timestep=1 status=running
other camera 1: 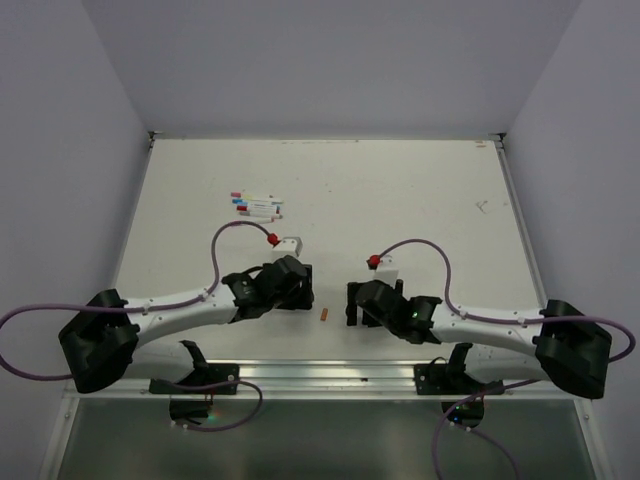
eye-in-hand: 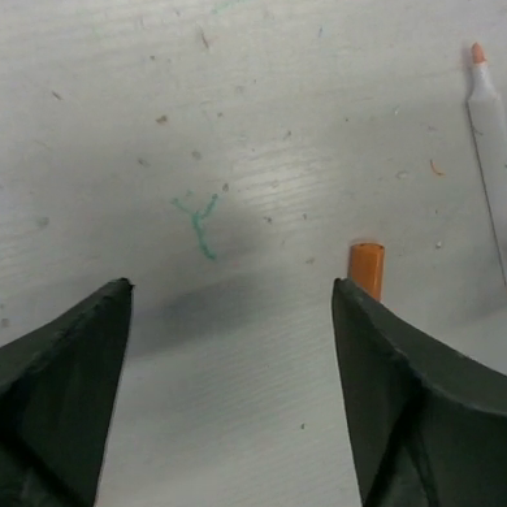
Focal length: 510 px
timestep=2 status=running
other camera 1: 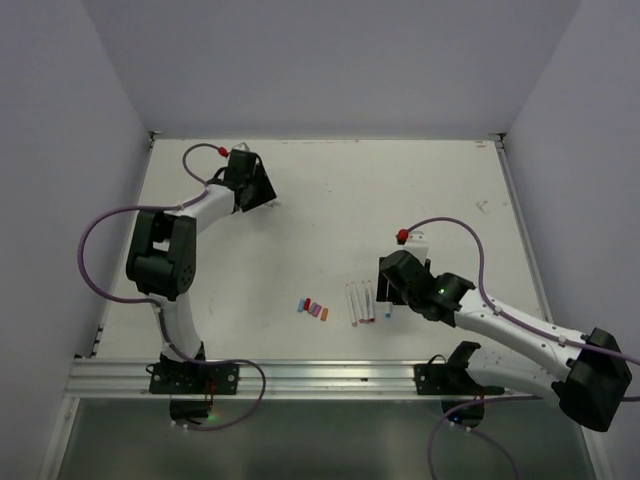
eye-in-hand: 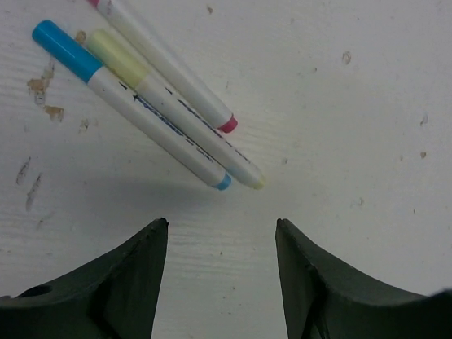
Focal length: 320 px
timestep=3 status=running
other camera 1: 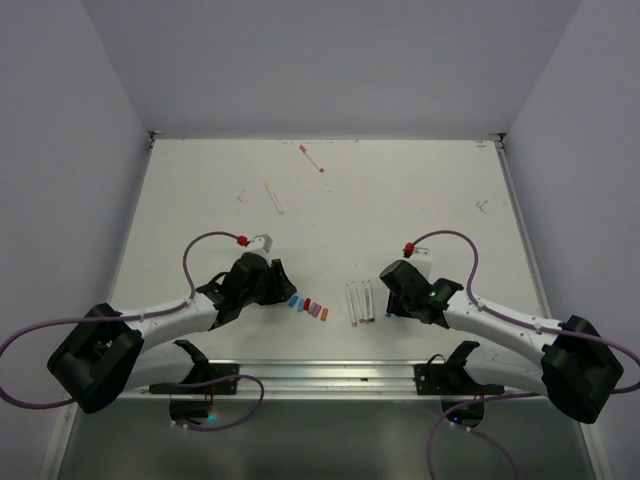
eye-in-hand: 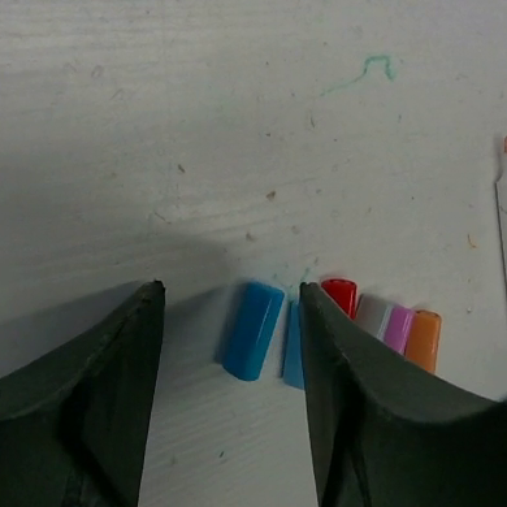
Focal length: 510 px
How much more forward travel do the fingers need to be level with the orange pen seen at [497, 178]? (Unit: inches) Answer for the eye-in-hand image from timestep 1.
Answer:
2.6 inches
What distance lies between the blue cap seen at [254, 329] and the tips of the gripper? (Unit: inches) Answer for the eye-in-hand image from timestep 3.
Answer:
0.9 inches
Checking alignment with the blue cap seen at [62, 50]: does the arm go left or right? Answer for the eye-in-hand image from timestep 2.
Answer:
left
